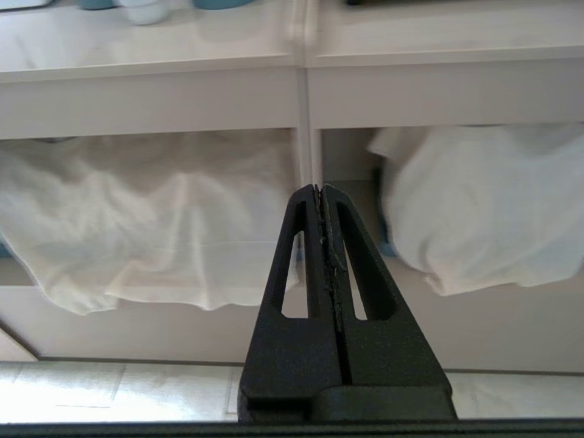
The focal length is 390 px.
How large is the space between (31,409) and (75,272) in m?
0.532

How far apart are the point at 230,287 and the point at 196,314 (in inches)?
5.98

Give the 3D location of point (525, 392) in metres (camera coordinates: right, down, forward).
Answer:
(0.610, 0.452, 1.032)

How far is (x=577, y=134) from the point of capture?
2.146ft

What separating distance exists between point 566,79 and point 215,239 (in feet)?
2.051

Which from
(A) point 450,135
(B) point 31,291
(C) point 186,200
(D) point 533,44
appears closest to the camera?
(D) point 533,44

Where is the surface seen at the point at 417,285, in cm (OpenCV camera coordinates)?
(26.0, 13.6, 82.0)

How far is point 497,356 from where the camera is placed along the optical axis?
99.4cm

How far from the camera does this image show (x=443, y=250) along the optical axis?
79.6 cm

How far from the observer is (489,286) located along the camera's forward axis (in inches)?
31.16

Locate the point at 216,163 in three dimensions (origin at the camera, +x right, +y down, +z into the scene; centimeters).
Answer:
(-15.2, -11.2, 79.2)

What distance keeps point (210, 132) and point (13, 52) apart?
0.384 metres

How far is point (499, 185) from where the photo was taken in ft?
2.329

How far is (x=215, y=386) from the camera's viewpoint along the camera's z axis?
1.097m

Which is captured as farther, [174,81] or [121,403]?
[121,403]

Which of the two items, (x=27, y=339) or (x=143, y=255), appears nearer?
(x=143, y=255)

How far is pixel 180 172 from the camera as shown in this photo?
2.539 feet

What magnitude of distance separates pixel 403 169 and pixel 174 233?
1.542 feet

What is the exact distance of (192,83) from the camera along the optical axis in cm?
50.2

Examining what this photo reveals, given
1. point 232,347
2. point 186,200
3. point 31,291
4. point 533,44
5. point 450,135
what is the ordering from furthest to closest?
point 232,347
point 31,291
point 186,200
point 450,135
point 533,44

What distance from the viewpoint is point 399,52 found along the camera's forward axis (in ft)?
1.496

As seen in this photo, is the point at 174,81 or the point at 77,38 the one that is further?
the point at 77,38
